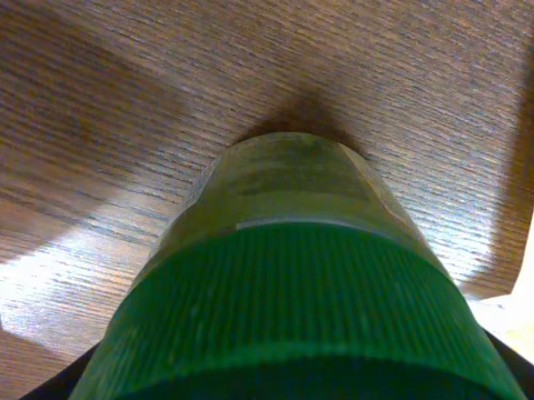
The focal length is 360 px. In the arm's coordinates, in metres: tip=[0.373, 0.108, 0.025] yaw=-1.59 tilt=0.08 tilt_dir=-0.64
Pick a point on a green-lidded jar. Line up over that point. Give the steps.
Green-lidded jar: at (300, 226)
Spot straight below the gripper: (303, 257)
Offset right in the picture ≈ -0.003 m
Offset up in the picture ≈ 0.040 m
Picture right, in the arm's axes = (cos(yaw), sin(yaw)) = (cos(-1.59), sin(-1.59)) = (-0.019, -1.000)
Picture up, in the arm's axes = (-sin(yaw), cos(yaw)) = (1.000, -0.019)
Move = offset right × picture right + offset up × picture up = -0.003 × (-0.019, -1.000) + 0.040 × (1.000, -0.019) = (0.040, 0.002) m
New position = tip + move = (0.373, 0.108) + (0.040, 0.002) = (0.413, 0.110) m
Distance to move = √(0.040² + 0.002²) = 0.040 m
Lined up before the move (within 0.02 m)? 0.040 ≥ 0.02, so no
